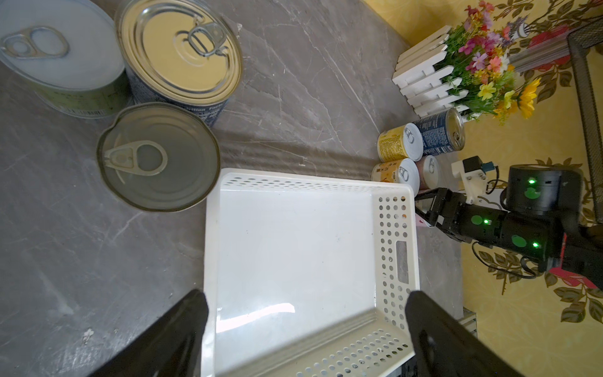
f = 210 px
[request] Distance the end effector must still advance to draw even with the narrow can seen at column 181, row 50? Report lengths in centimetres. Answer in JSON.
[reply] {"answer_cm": 13}
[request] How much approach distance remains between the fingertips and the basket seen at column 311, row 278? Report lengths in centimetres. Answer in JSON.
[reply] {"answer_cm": 17}
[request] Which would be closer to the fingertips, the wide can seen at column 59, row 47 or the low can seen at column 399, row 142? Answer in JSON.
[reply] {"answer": "wide can"}
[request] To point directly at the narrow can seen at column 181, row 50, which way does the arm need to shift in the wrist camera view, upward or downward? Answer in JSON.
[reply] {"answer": "up"}
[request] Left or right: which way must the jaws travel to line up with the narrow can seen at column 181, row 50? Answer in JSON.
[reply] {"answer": "left"}
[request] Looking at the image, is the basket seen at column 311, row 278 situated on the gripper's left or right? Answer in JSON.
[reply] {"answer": "right"}
